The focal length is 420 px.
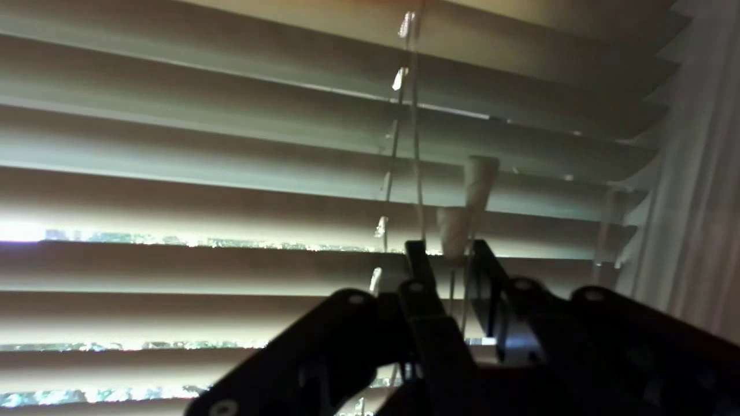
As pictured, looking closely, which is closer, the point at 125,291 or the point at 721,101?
the point at 125,291

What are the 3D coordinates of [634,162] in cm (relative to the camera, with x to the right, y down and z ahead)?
(11.6, -2.1, 18.7)

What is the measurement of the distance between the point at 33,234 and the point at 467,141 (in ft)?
0.500

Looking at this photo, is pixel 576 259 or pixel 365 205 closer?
pixel 365 205

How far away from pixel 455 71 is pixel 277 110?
6.7 cm

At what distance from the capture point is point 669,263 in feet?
0.624

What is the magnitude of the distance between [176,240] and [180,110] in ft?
0.141

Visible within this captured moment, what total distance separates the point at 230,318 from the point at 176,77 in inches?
3.32

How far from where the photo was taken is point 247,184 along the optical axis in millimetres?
145

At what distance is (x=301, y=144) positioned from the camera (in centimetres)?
14.8

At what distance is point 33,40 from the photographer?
0.413 feet

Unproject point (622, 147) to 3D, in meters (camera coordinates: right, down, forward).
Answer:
(0.108, -0.028, 0.184)

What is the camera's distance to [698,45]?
7.05 inches

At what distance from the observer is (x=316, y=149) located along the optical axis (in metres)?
0.149

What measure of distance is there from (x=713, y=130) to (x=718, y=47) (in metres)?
0.034

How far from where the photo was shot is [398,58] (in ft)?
0.496

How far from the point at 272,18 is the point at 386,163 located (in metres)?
0.062

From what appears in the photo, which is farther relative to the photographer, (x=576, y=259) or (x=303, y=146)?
(x=576, y=259)

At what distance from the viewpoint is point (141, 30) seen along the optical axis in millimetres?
132

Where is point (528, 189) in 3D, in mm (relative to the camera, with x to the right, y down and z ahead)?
(66, -9, 178)

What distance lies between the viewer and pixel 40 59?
12.7 centimetres
